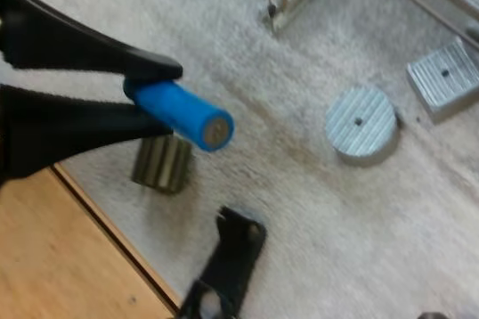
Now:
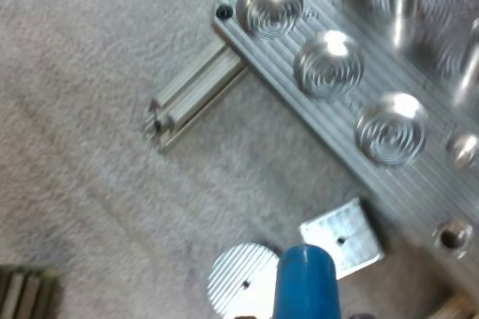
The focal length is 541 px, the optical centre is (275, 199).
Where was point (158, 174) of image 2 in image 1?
[273, 54]
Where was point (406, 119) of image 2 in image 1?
out of view
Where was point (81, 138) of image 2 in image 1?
[205, 34]
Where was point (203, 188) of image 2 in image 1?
[313, 60]
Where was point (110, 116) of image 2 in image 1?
[229, 12]
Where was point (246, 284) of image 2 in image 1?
[359, 122]
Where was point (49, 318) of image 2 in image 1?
[184, 182]
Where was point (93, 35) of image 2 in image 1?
out of view
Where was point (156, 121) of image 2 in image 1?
[270, 6]
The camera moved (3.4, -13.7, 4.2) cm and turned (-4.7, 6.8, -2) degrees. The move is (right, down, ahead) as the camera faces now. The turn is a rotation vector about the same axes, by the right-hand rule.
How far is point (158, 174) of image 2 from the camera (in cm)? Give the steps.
Match in image 1: (273, 54)
Lens distortion: small
Corrected for the turn = (273, 54) rotated by (4.7, -6.8, 2) degrees = (214, 3)
Parallax in y = 3 − 174 = -171 px
Pixels from centre = 3 − 199 = -196 px
Depth = (focal length × move down − pixels from centre × move ahead) / parallax = (541 × (-13.7) − (-196) × 4.2) / (-171) = (-7411.7 − (-823.2)) / (-171) = -6588.5 / (-171) = 38.5 cm
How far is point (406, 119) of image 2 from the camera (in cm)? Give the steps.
Match in image 1: out of view, so can't triangulate
Estimated depth ≈ 30.2 cm
